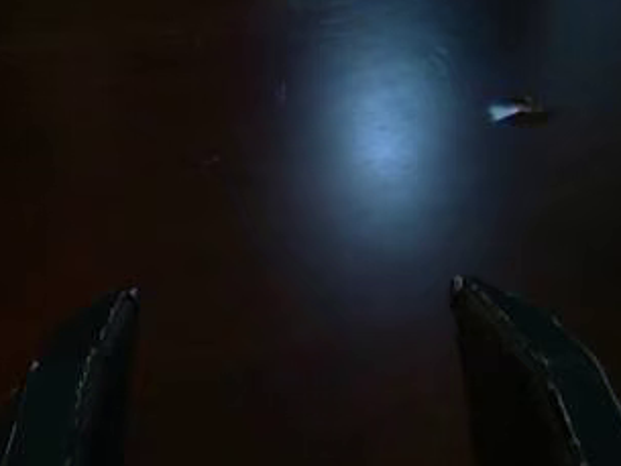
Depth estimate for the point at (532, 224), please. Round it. Close to 32 cm.
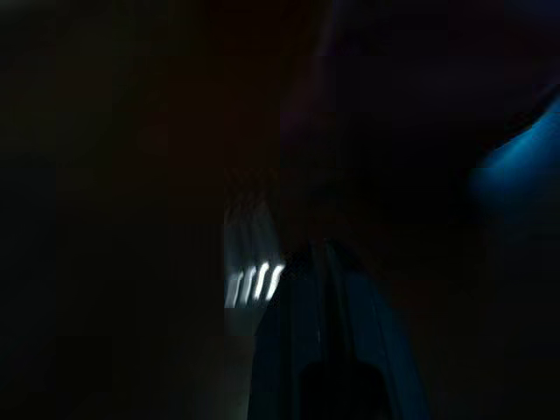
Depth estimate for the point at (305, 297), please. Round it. Close to 7 cm.
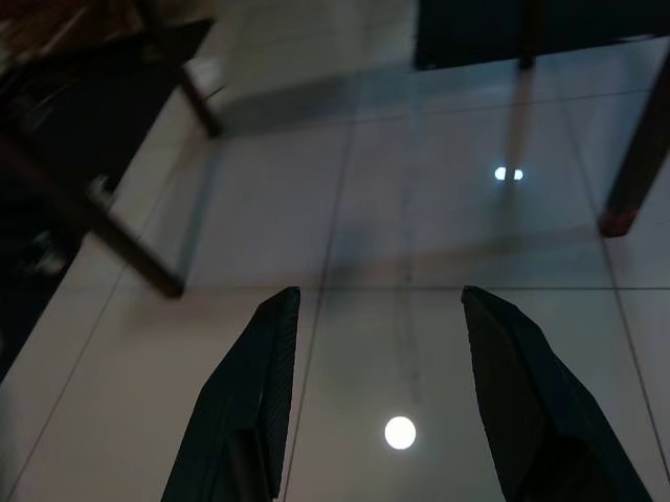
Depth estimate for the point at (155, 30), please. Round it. Close to 106 cm.
